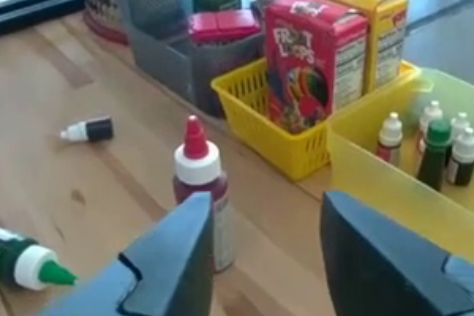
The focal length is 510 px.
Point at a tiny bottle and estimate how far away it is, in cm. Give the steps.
Location: (465, 144)
Edges: (457, 185), (469, 127)
Apparent size = sqrt((469 - 457)^2 + (185 - 127)^2) = 59 px
Real size: about 4.8 cm
Depth = focal length * real size / apparent size = 510 * 4.8 / 59 = 41.5 cm
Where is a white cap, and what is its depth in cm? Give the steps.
Location: (37, 255)
Edges: (27, 286), (42, 247)
Apparent size = sqrt((42 - 27)^2 + (286 - 247)^2) = 42 px
Real size: about 2.7 cm
Depth = focal length * real size / apparent size = 510 * 2.7 / 42 = 32.8 cm
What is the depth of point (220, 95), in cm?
44.4
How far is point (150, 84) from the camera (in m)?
0.565
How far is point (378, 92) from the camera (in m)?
0.411
